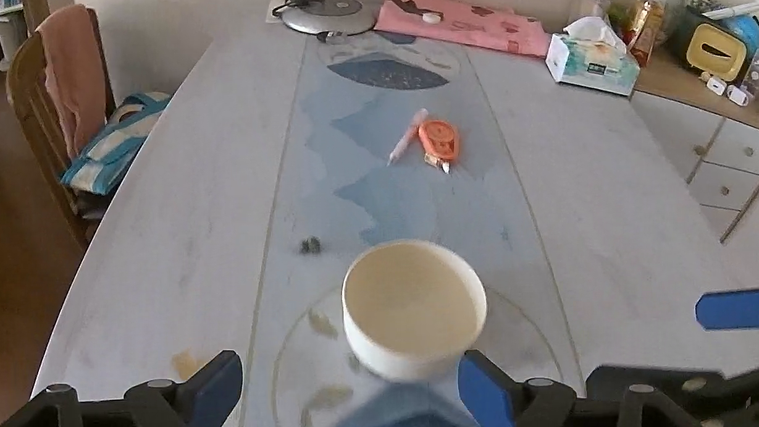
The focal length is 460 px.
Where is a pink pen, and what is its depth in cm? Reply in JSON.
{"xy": [419, 119], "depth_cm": 61.2}
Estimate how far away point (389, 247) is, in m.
0.39
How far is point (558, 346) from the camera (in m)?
0.40
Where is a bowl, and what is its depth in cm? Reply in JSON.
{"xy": [412, 298], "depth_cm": 38.2}
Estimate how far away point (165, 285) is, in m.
0.42
